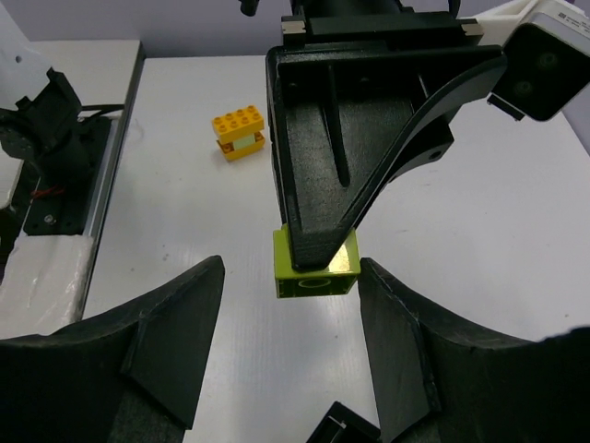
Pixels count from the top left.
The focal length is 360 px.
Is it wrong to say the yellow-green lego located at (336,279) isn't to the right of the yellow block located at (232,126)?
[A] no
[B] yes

B

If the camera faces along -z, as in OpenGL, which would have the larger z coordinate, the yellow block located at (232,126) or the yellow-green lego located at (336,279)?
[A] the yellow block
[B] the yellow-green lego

B

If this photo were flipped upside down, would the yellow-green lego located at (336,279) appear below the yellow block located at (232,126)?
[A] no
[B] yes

A

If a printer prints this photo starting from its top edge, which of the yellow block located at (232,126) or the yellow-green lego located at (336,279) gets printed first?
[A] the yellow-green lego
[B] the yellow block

B

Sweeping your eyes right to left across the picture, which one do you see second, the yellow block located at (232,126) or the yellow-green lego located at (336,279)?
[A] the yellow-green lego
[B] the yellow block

B

